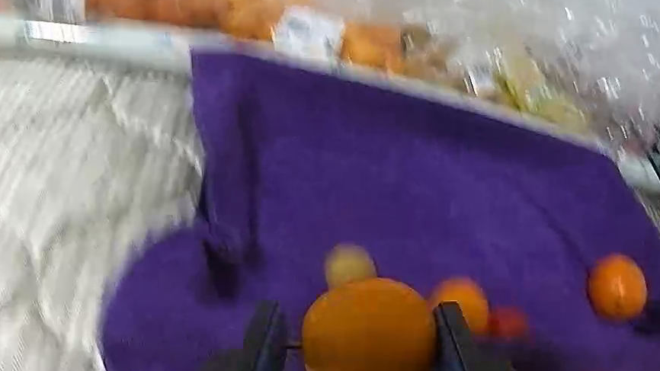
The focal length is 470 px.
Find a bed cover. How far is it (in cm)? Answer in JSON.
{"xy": [3, 170], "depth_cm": 21.3}
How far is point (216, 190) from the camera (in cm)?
21.6
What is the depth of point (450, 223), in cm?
29.6
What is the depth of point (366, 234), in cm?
26.5
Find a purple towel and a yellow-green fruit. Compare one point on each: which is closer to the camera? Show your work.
Purple towel: pixel (316, 163), depth: about 29.3 cm
Yellow-green fruit: pixel (350, 263), depth: about 21.9 cm
Depths: 21.9 < 29.3
Closer: yellow-green fruit
